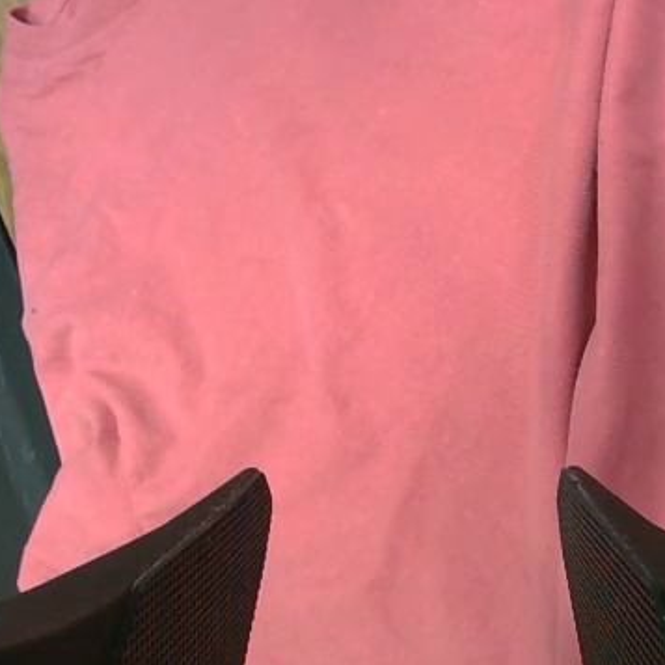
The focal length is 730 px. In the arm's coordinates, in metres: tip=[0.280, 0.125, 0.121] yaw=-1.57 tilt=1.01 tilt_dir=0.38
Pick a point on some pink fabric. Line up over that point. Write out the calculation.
Pink fabric: at (410, 226)
Where the gripper would land: (581, 457)
Error right in the image: about -0.066 m
Error up in the image: about 0.085 m
Image right, in the arm's axes = (cos(yaw), sin(yaw)) = (cos(-1.57), sin(-1.57)) = (0.001, -1.000)
Image up, in the arm's axes = (-sin(yaw), cos(yaw)) = (1.000, 0.001)
Move = error right * image right + error up * image up = -0.066 * (0.001, -1.000) + 0.085 * (1.000, 0.001) = (0.085, 0.066) m
New position = tip + move = (0.280, 0.125) + (0.085, 0.066) = (0.365, 0.191) m
Distance to move = sqrt(0.085^2 + 0.066^2) = 0.108 m
Lined up before moving (within 0.02 m)? 0.108 >= 0.02, so no
